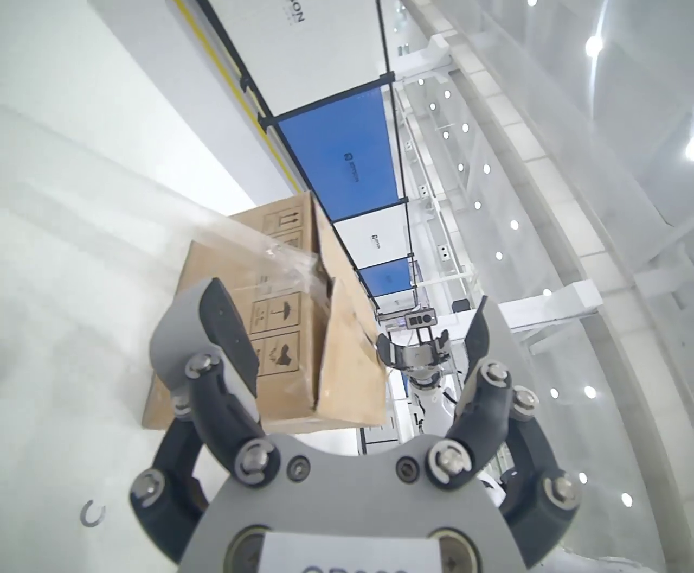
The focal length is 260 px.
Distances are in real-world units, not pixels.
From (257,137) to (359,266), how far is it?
2838mm

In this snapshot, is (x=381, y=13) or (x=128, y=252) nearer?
(x=128, y=252)

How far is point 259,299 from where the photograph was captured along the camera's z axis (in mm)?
243

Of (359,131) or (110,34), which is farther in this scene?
(359,131)

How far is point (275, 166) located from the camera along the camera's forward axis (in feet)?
7.582

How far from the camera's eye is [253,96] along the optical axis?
201.2 centimetres

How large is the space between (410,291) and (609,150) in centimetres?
430.3

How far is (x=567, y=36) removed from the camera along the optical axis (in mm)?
4023

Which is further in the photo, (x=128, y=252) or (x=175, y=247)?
(x=175, y=247)

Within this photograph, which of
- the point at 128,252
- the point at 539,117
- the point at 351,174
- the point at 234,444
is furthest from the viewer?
the point at 539,117

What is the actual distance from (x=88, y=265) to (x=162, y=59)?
5.372ft

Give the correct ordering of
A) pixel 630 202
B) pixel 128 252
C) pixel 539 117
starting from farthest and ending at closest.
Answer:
pixel 539 117
pixel 630 202
pixel 128 252

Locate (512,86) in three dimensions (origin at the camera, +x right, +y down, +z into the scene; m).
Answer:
(3.582, -4.530, 5.500)

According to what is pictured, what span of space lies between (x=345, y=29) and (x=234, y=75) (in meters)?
0.864

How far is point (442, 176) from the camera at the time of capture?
7.013 m

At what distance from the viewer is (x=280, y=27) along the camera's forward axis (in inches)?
63.94

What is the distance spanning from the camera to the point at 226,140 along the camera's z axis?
162.3 centimetres

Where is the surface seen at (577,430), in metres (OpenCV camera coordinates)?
(4.805, 3.089, 5.205)

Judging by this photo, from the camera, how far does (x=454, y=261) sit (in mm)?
6627

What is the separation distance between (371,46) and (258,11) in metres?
0.794

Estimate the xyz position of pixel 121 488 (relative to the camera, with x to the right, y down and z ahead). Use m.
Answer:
(-0.181, 0.157, 0.185)

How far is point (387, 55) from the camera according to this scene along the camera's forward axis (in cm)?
187.1

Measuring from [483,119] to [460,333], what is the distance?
5094mm
